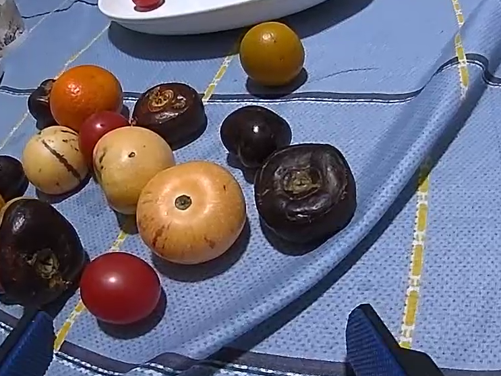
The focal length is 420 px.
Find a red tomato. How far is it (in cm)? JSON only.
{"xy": [121, 287], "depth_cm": 15.1}
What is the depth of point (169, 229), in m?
0.158
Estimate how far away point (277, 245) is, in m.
0.168
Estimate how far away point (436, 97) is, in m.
0.168
